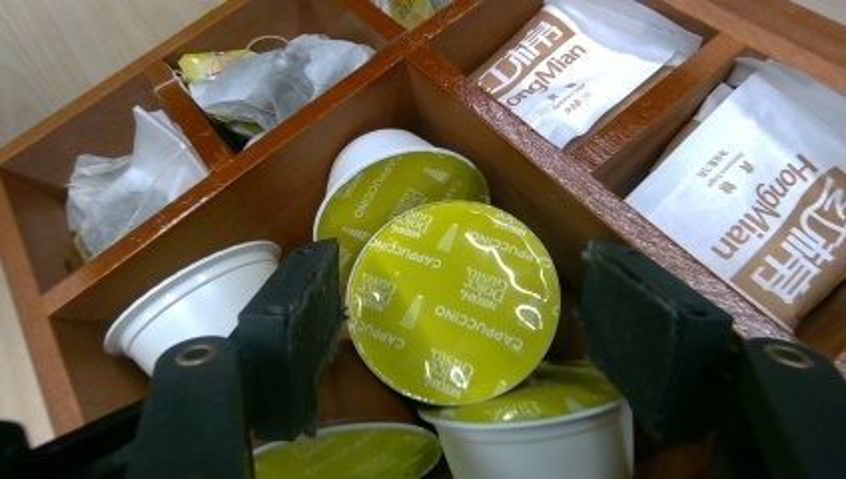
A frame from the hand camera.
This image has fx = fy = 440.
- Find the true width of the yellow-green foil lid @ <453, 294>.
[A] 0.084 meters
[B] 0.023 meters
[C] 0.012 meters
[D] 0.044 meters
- D
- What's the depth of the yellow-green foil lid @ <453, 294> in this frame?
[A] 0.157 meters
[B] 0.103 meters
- B
